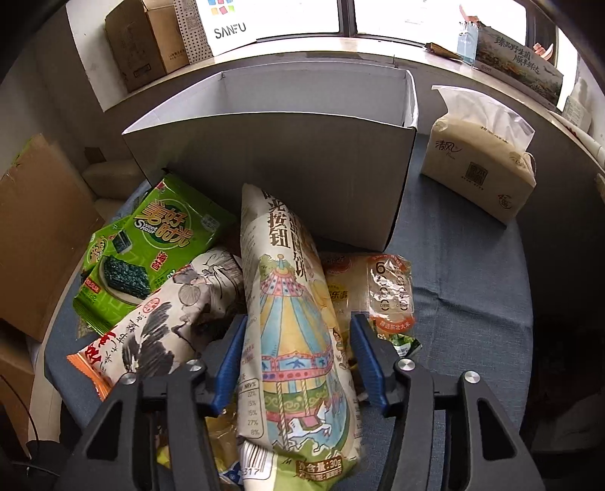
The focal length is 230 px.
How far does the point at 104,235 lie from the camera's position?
0.243 m

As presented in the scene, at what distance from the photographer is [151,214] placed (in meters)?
0.158

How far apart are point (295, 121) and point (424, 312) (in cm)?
16.9

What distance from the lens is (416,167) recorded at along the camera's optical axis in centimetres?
25.9

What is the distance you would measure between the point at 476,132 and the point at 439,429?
0.287 m

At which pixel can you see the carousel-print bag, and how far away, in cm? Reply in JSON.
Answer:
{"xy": [299, 332], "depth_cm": 8.5}

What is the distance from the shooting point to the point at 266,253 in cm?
11.3

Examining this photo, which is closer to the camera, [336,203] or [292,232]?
[292,232]

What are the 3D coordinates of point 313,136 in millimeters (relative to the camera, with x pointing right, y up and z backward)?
(9, 77, -128)

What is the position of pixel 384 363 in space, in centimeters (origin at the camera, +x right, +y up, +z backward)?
(3.2, -3.8, -7.6)

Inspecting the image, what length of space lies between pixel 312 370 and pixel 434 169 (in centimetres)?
26.8

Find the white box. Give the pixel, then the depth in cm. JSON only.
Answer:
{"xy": [287, 151], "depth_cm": 14.5}

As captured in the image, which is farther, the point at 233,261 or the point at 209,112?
the point at 209,112

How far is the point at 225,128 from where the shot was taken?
143mm

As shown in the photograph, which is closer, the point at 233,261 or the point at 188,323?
the point at 188,323

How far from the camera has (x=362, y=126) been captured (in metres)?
0.110

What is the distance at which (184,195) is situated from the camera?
176 millimetres

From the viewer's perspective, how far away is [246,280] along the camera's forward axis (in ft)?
0.390

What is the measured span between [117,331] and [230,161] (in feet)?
0.487
